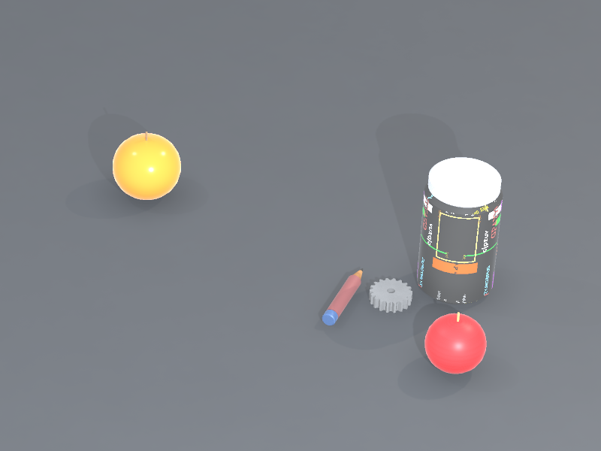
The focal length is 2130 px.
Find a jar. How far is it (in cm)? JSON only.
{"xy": [460, 231], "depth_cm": 217.7}
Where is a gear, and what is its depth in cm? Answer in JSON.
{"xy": [391, 295], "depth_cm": 222.6}
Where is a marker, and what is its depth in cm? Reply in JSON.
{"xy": [342, 298], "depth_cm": 221.6}
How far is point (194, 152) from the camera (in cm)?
245.7
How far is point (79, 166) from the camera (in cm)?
242.5
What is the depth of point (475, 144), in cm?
249.4
